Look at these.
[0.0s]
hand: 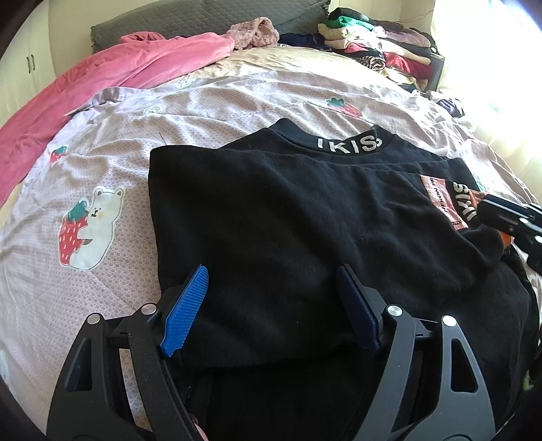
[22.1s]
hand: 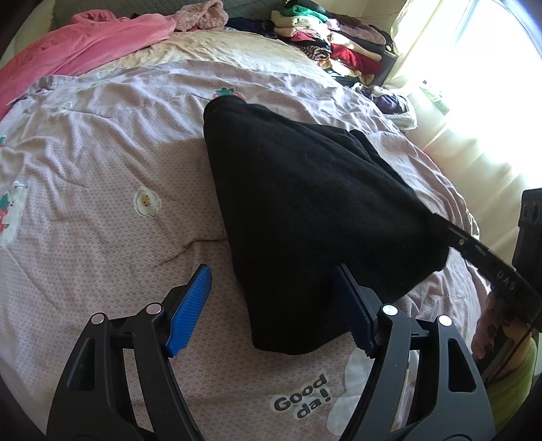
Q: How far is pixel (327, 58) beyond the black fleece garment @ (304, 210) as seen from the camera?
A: 1021 mm more distance.
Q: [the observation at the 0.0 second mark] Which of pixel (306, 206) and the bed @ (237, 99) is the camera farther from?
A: The bed @ (237, 99) is further away.
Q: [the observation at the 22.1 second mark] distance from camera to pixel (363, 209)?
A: About 140 mm.
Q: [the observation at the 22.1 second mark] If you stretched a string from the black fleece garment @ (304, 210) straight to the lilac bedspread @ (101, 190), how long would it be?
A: I'd say 194 mm.
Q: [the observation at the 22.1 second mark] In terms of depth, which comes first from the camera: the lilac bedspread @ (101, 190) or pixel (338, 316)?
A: Going with pixel (338, 316).
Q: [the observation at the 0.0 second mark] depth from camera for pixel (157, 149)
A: It's 147 mm away.
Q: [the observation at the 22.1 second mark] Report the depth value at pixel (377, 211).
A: It's about 142 mm away.
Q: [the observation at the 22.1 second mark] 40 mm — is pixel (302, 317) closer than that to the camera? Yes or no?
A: no
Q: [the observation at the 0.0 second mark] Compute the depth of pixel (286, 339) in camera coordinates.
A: 87 mm from the camera.
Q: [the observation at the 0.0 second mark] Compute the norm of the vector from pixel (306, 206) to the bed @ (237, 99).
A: My estimate is 228 mm.
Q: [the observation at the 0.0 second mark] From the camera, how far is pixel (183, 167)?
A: It's 136 mm away.
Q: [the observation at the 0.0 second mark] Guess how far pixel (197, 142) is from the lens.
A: Looks like 211 mm.
